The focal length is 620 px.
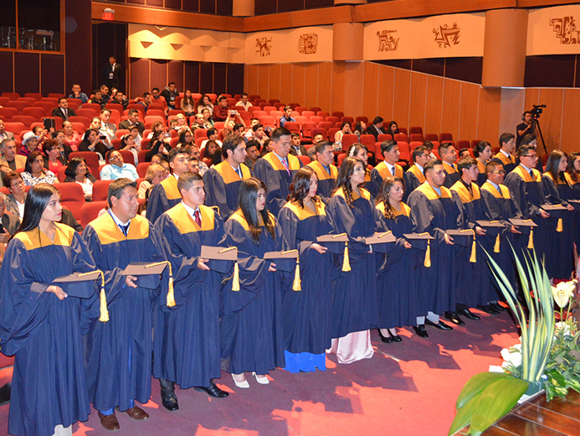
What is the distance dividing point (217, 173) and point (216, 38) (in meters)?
15.0

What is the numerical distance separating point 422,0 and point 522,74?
3239 millimetres

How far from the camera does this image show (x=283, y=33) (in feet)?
63.1

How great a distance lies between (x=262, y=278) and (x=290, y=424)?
3.33 ft

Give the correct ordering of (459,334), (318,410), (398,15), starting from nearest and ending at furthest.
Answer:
(318,410)
(459,334)
(398,15)

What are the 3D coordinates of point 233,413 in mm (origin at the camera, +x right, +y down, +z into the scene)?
(-387, 1329, 4194)

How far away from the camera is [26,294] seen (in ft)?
11.5

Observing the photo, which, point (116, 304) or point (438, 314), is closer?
point (116, 304)

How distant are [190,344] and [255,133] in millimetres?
6357

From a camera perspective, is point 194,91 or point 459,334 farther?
point 194,91

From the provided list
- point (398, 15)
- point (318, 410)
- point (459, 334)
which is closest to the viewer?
point (318, 410)

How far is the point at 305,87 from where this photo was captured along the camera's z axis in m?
18.9

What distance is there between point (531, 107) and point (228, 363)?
11449 mm

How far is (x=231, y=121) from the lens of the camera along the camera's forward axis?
12069mm

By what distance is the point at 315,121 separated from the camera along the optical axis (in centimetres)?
1568

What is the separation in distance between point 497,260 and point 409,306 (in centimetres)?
138

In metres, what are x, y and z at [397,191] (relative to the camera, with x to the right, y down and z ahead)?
(0.97, -0.24, 5.59)

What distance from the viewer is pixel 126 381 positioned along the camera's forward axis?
394 cm

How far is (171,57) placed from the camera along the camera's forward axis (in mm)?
19241

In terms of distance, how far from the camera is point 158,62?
19188mm

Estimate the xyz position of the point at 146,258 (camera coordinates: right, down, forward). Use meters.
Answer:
(-0.95, 0.27, 4.04)

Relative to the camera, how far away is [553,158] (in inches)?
296

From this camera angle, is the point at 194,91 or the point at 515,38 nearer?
the point at 515,38
